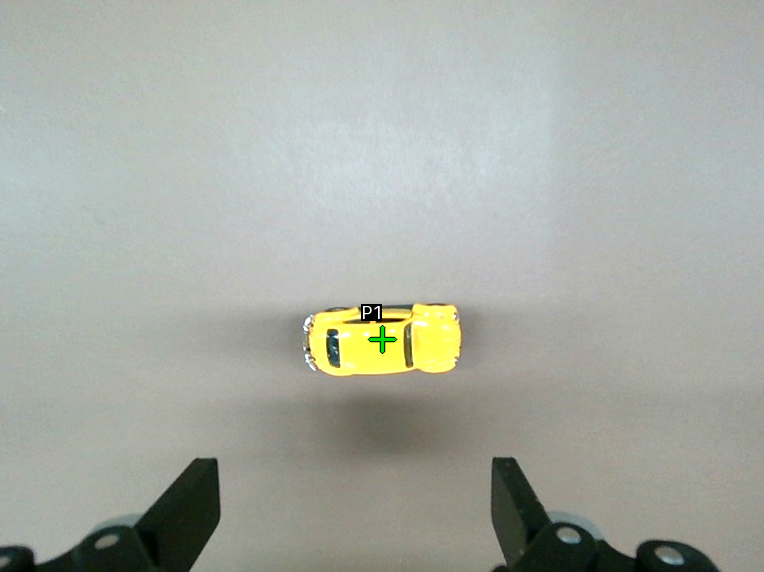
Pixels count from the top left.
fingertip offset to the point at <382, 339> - right by 0.01 m, up by 0.02 m and forward by 0.13 m
